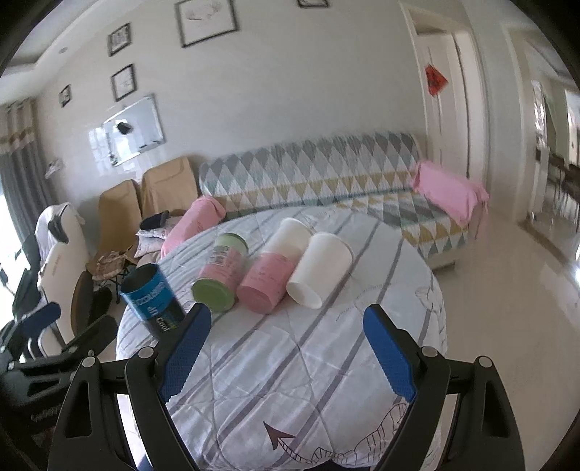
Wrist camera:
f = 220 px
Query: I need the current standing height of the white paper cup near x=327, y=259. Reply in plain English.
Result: As it sits, the white paper cup near x=327, y=259 is 2.5 in tall.
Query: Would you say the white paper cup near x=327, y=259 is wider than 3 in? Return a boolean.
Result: False
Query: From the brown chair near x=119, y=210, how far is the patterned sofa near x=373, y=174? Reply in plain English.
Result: distance from the brown chair near x=119, y=210 to the patterned sofa near x=373, y=174 is roughly 80.2 in
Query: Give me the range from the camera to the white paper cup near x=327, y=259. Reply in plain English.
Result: From where the picture was taken, the white paper cup near x=327, y=259 is about 11.1 in away.
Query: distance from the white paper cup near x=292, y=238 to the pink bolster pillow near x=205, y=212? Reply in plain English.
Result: The estimated distance from the pink bolster pillow near x=205, y=212 to the white paper cup near x=292, y=238 is 40.5 in.
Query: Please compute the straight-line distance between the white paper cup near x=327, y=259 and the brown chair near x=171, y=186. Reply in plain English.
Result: The vector from the white paper cup near x=327, y=259 to the brown chair near x=171, y=186 has a length of 61.2 in.
